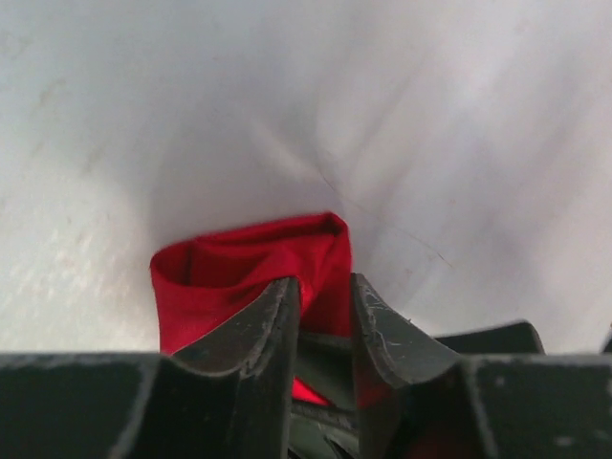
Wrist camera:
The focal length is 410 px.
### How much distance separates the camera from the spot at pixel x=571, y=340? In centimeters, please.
around 54.0 centimeters

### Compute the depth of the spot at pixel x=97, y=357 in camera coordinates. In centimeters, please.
around 3.5 centimeters

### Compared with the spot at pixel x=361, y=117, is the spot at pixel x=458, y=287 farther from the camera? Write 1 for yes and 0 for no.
1

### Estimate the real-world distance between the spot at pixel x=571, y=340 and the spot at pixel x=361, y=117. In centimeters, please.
around 54.6 centimeters

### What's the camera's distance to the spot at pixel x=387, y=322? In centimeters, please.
around 9.3 centimeters

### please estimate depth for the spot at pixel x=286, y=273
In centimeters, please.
around 14.1 centimeters

